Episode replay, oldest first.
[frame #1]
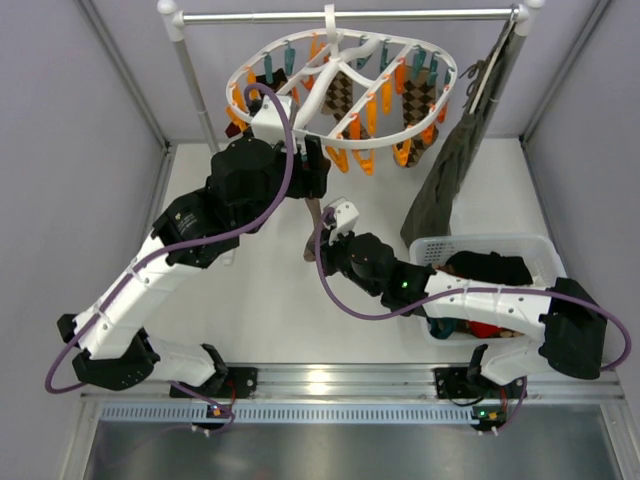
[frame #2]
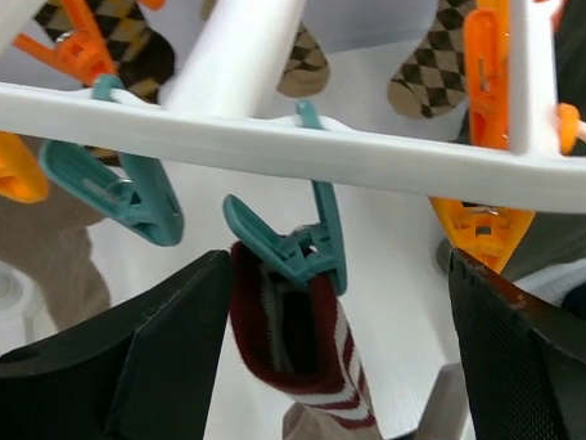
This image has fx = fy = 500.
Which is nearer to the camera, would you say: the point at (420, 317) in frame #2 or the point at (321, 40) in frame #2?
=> The point at (420, 317) in frame #2.
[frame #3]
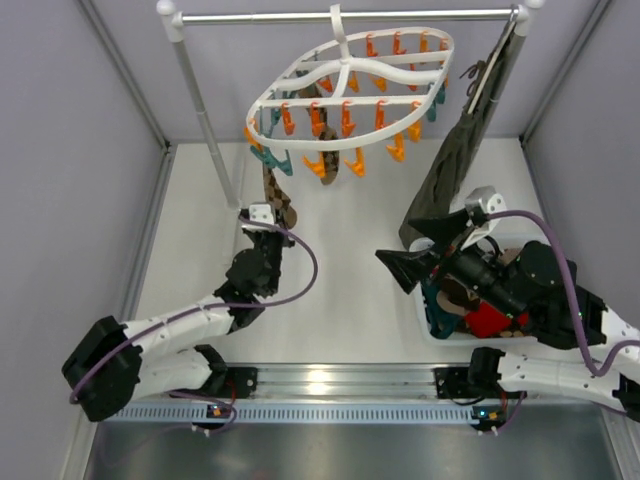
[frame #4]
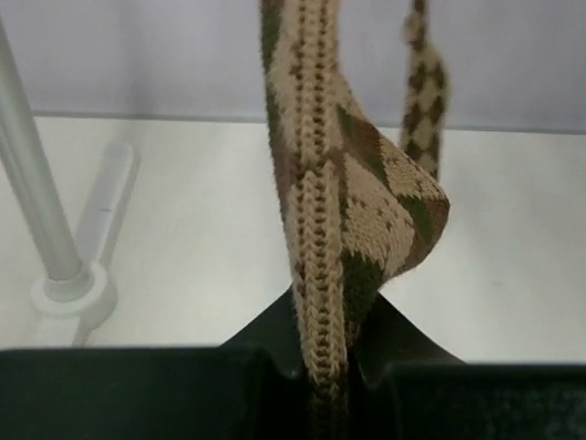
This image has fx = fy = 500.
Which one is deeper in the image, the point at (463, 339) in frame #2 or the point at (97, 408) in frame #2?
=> The point at (463, 339) in frame #2.
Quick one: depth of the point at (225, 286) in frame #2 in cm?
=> Approx. 14.6 centimeters.
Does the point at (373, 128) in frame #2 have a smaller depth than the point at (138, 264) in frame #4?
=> No.
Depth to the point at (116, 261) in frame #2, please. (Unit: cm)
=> Approx. 59.9 centimeters.
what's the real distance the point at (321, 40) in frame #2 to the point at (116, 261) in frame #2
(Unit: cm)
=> Approx. 43.3 centimeters.
